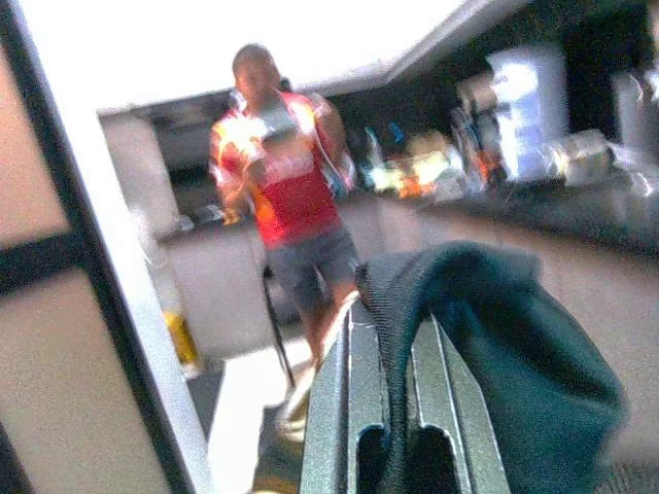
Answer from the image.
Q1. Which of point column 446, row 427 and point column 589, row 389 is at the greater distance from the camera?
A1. point column 589, row 389

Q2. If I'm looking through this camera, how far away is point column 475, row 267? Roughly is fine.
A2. around 10 centimeters

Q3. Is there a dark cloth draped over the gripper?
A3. Yes, there is.

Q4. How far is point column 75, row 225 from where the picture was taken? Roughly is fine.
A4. around 89 centimeters

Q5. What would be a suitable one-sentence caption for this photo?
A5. A blurry, tilted view past a gripper shows a person standing in a room with cluttered counters.

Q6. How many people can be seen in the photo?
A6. One person

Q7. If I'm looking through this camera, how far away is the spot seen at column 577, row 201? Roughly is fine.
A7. around 96 centimeters

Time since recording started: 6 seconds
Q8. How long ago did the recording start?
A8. 6 seconds

